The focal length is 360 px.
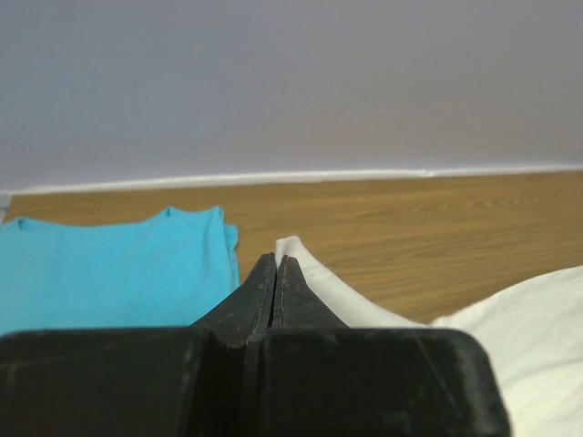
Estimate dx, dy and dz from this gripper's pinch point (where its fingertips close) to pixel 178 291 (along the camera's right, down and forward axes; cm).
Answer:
(-10.6, 5.0, 19.4)

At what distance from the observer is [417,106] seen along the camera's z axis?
0.475 meters

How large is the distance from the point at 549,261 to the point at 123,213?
547 mm

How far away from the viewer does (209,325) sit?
0.251 feet

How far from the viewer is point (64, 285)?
0.333m

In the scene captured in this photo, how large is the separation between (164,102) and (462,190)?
43.7 centimetres

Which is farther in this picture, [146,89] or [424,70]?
[424,70]

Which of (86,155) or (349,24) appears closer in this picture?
(349,24)

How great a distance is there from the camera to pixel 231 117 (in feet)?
1.412

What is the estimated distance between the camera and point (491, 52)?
1.436 ft

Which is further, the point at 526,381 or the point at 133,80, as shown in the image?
the point at 133,80

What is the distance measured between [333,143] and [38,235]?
0.365m

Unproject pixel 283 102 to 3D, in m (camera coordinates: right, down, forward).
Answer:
(-0.012, -0.146, 0.430)

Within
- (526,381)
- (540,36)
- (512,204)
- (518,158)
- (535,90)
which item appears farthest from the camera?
(518,158)

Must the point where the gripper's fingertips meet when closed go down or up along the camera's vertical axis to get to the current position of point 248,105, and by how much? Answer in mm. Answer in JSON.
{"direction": "up", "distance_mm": 157}

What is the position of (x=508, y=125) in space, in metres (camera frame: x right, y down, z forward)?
(0.327, -0.150, 0.538)

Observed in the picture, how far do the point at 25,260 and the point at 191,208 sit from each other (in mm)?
175

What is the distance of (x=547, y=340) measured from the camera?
358 millimetres

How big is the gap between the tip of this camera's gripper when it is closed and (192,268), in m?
0.235

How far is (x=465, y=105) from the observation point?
1.611 ft

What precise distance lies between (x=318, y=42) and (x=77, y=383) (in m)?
0.415

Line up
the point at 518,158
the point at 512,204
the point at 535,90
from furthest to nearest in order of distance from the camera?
the point at 518,158 > the point at 512,204 > the point at 535,90

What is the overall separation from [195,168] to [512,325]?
0.409 metres

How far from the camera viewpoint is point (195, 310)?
332mm

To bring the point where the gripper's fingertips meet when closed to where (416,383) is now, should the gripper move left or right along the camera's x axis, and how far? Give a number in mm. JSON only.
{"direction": "right", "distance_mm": 17}

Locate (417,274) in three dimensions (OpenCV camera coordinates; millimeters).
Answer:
(147, 60, 422)

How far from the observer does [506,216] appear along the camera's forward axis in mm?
517
